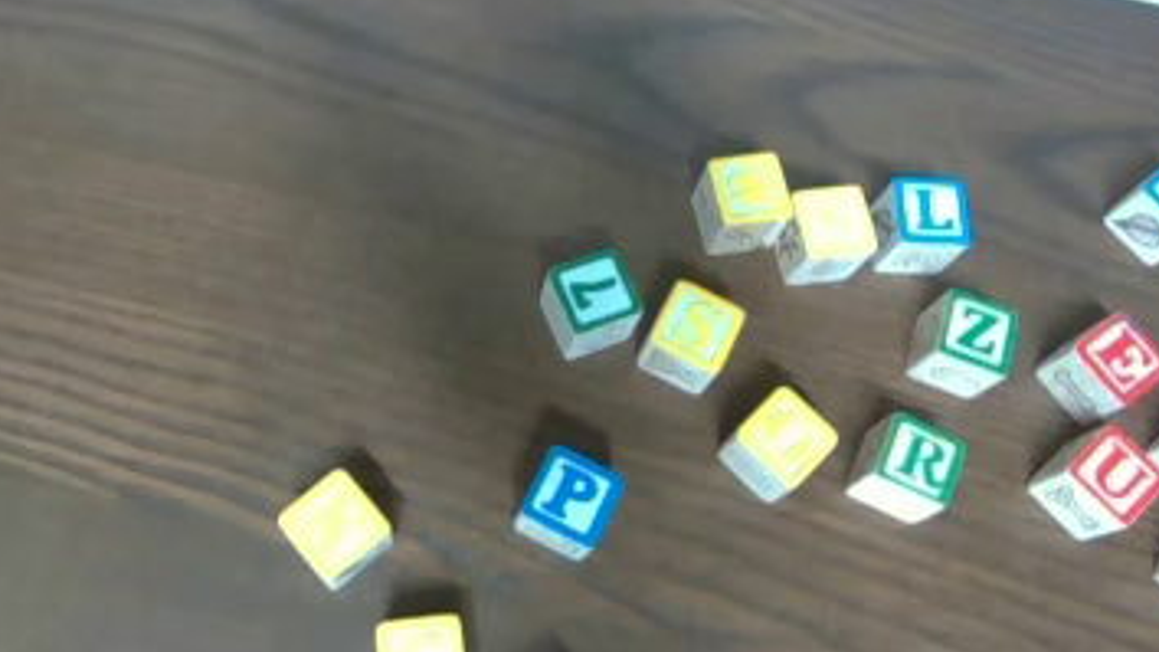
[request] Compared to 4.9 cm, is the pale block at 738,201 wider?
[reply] Nope.
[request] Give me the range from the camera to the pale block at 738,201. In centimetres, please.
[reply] 43.6 cm.
